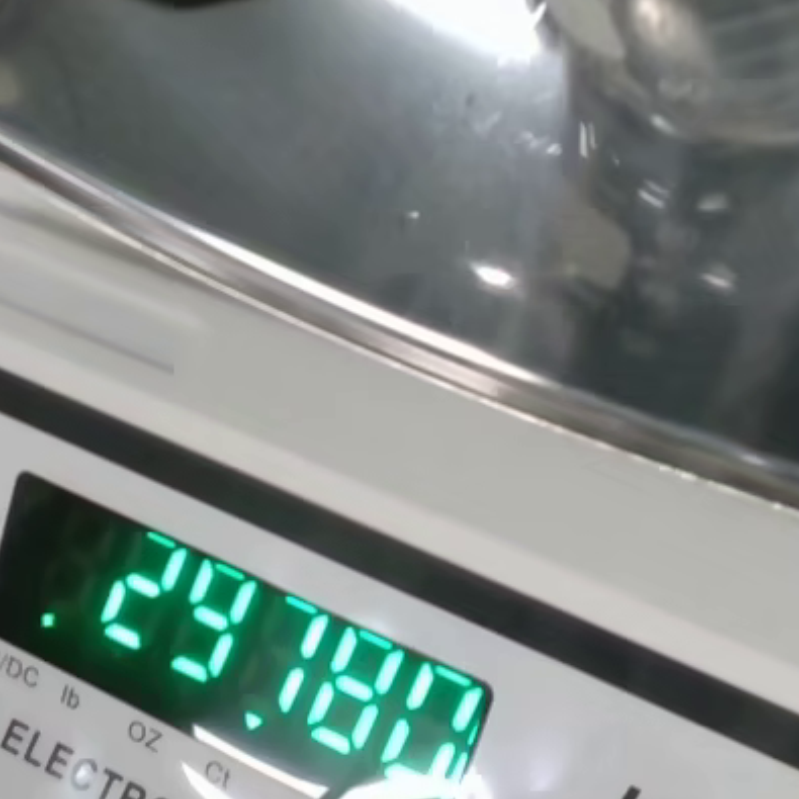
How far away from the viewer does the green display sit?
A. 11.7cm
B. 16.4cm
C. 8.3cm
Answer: B
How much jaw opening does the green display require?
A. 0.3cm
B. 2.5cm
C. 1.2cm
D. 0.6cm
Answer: B
